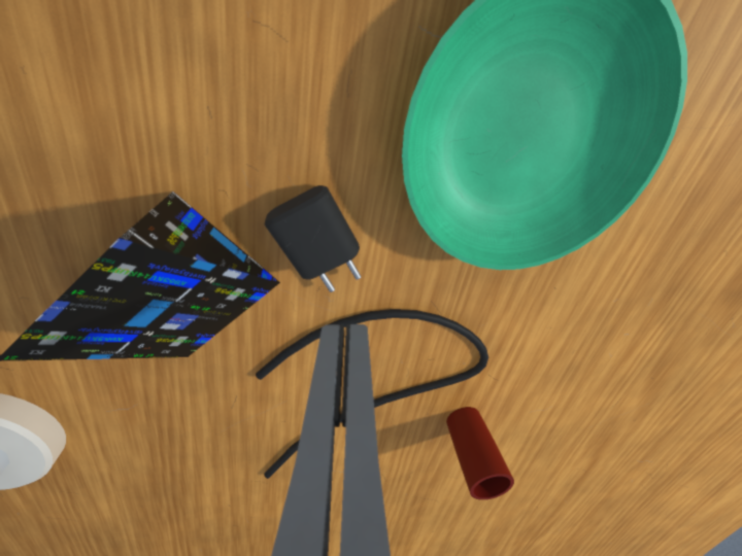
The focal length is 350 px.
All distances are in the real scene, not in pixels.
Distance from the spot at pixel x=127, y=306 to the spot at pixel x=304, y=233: 3.8 inches
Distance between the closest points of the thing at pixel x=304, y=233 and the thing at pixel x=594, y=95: 1.5 inches
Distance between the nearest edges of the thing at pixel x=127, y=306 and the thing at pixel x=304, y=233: 0.8 inches
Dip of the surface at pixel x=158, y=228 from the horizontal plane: 90°
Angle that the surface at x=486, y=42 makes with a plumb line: 57°
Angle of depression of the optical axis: 58°
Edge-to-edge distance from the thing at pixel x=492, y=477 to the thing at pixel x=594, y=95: 6.4 inches
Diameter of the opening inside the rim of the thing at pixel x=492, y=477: 1.2 inches
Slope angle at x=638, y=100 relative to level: 38°
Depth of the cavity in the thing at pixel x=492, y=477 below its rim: 2.3 inches
